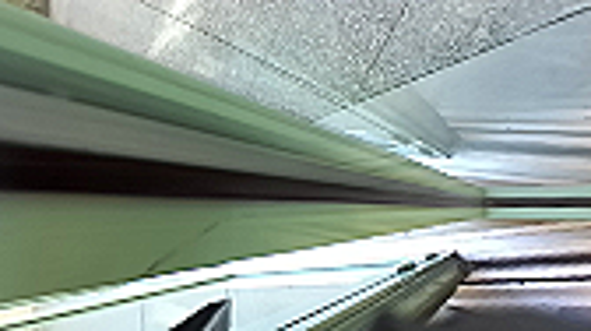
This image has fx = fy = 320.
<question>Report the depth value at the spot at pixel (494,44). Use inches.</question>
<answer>About 35.7 inches.</answer>
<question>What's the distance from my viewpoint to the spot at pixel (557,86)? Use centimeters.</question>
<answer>About 81.5 centimeters.</answer>
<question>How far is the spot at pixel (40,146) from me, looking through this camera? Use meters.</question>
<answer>About 0.108 meters.</answer>
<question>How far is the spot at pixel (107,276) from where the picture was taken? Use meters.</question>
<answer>About 0.120 meters.</answer>
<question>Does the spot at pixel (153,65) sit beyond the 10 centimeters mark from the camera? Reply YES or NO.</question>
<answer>YES.</answer>
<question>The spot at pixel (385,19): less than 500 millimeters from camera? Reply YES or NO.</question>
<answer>NO.</answer>
